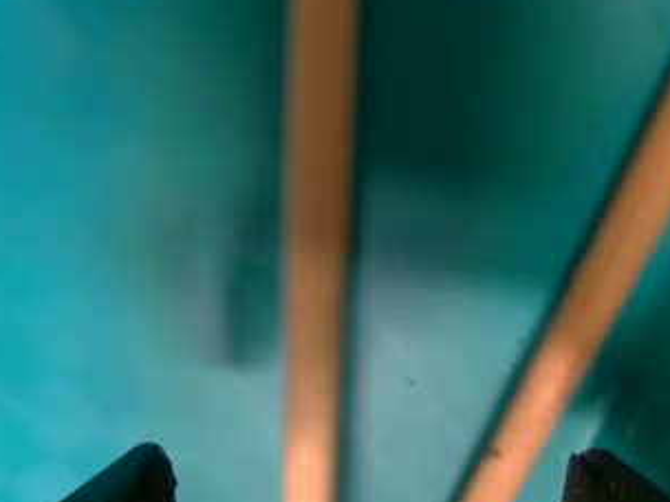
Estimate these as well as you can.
[request] Say which is nearer to the lens: pixel x=164, y=395 or pixel x=580, y=38.
[reply] Pixel x=580, y=38.
[request] Check whether the distance from the camera to pixel x=157, y=29 is below 0.2 m.
[reply] Yes.
[request] What is the direct line distance between pixel x=281, y=313 and pixel x=31, y=346?
[reply] Approximately 0.043 m.
